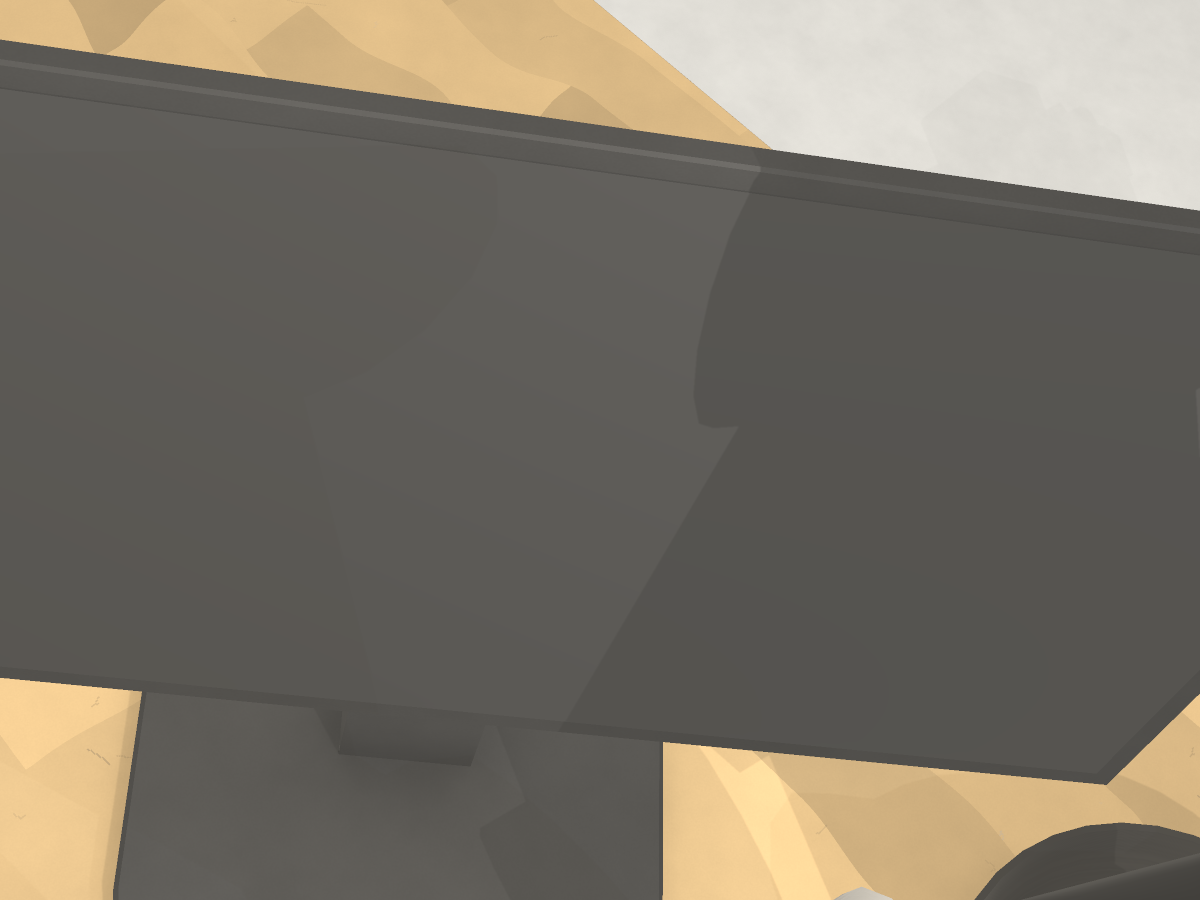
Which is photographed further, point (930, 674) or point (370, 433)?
point (930, 674)

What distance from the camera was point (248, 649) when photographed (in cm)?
76.5

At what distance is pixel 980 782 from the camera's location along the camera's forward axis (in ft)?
3.050

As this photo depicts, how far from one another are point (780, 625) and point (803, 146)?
147.3 cm

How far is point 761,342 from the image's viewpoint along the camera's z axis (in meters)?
0.595

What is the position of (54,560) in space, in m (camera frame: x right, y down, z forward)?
(-0.184, 0.037, 0.710)

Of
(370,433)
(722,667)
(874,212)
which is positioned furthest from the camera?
(722,667)

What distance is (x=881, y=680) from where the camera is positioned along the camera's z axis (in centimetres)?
77.8

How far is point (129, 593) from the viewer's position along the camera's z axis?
72.9 centimetres

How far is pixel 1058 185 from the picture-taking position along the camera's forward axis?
7.216ft

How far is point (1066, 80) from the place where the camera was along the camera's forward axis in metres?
2.283

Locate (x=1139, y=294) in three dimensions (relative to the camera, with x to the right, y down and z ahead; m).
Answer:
(0.147, -0.042, 0.573)

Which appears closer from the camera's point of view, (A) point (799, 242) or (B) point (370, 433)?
(A) point (799, 242)

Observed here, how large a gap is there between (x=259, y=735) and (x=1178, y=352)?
1.415 feet

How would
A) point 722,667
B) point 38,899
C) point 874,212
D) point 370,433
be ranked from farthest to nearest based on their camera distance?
point 38,899, point 722,667, point 370,433, point 874,212

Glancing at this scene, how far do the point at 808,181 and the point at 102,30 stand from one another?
61.9 cm

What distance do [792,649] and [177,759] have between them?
0.867 feet

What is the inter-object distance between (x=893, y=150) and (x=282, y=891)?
1.495 metres

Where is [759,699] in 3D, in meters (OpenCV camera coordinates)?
(0.060, 0.094, 0.793)

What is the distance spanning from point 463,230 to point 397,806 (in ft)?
1.218

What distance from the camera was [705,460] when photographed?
0.649 m

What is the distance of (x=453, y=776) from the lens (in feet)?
2.861
